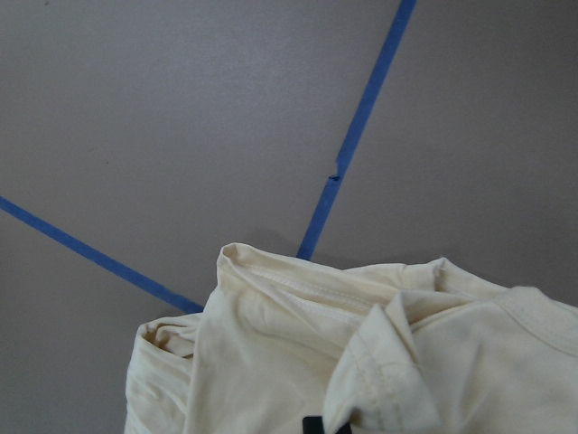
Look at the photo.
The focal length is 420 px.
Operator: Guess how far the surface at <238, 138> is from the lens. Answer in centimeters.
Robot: Estimated at 30.9 centimeters.
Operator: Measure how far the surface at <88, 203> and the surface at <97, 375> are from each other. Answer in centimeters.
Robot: About 13.9 centimeters.
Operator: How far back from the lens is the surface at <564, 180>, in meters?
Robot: Roughly 0.244 meters from the viewpoint.
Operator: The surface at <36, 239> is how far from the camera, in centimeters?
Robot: The camera is 36.3 centimeters from the surface at <36, 239>.
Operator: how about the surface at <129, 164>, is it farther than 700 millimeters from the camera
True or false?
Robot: False.
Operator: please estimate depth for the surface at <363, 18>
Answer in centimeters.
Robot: Somewhere near 28.8 centimeters.
